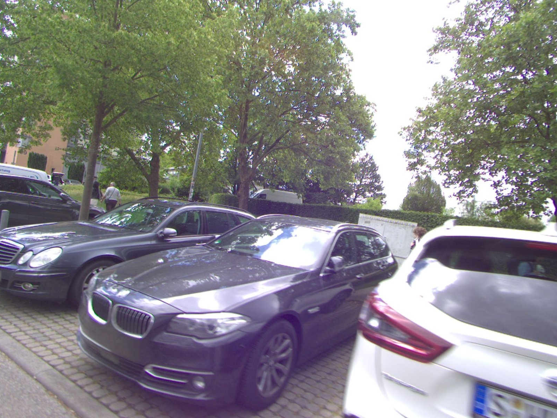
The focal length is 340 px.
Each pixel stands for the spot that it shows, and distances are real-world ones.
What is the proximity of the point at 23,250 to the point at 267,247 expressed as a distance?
289cm

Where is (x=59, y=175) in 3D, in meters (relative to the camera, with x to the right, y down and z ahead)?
(-27.83, -4.13, 45.92)

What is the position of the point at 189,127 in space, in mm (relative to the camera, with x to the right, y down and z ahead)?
(-2257, -1998, 9000)

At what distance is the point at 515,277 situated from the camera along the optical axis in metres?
1.45

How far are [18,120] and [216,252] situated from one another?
2380 cm

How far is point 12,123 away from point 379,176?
41.1m

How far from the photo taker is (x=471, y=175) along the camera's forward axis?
41.8 ft

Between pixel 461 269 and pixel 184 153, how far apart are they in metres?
34.3

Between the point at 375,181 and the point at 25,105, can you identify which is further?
the point at 375,181

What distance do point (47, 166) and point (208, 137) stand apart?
125 feet

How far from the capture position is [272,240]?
5.17m

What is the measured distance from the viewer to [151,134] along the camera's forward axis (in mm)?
9537

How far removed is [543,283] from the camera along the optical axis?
1.43 metres

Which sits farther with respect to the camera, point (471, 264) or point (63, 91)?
point (63, 91)

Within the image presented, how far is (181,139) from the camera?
3399 centimetres

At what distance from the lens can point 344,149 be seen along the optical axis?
16144 mm

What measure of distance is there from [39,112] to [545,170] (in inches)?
1209

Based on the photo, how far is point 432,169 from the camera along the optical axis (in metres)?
14.4

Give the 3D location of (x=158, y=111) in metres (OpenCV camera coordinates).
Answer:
(-2.70, -2.12, 8.03)

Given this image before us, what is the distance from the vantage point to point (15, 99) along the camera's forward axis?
21983mm

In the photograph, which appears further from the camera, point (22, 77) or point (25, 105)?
point (25, 105)

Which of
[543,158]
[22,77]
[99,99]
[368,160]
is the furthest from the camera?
[368,160]

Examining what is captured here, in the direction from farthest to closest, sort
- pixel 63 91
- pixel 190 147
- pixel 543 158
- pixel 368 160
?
pixel 368 160, pixel 190 147, pixel 543 158, pixel 63 91
